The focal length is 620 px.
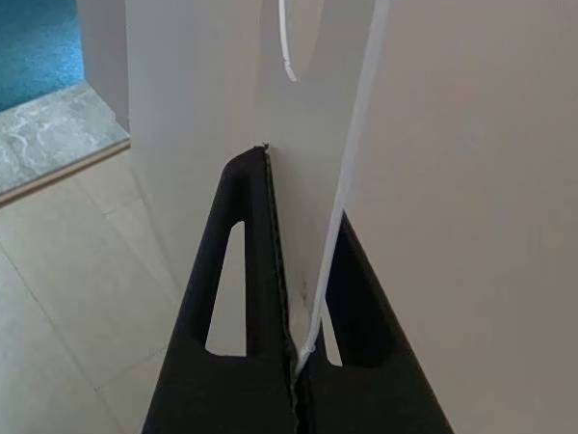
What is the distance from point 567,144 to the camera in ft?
1.003

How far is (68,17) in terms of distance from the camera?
1584 millimetres

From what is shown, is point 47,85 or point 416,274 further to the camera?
point 47,85

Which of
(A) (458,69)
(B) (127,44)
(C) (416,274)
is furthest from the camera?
(B) (127,44)

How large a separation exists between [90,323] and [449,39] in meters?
0.881

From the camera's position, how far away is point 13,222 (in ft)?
3.822

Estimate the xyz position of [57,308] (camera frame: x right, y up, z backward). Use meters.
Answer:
(-0.412, -0.163, -1.073)

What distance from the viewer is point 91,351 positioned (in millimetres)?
1034

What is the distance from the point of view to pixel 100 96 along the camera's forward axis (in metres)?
1.390

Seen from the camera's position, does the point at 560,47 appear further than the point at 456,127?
No

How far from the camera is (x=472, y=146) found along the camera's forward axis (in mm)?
362

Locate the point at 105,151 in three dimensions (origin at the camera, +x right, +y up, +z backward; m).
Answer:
(-0.394, 0.139, -1.299)

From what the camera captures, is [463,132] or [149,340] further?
[149,340]

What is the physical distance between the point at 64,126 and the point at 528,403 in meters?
1.174

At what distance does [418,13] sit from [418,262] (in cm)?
16.4

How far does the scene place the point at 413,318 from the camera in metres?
0.466

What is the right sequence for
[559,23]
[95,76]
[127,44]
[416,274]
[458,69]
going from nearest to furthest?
[559,23] < [458,69] < [416,274] < [127,44] < [95,76]

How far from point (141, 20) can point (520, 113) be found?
74.7 cm

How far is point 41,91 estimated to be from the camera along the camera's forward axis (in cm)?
139.2

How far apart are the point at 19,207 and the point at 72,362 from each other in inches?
14.03

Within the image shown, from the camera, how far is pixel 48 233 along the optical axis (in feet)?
3.817

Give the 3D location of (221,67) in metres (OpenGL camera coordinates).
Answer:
(-0.075, 0.164, -0.680)

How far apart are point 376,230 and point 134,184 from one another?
0.884 meters
